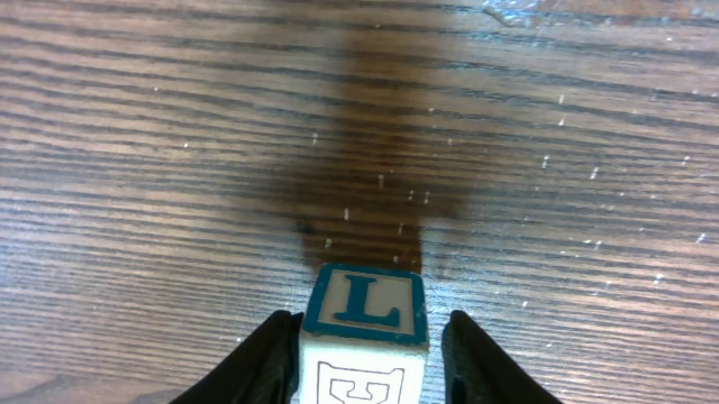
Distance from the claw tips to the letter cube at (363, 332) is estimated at 1.4 centimeters.
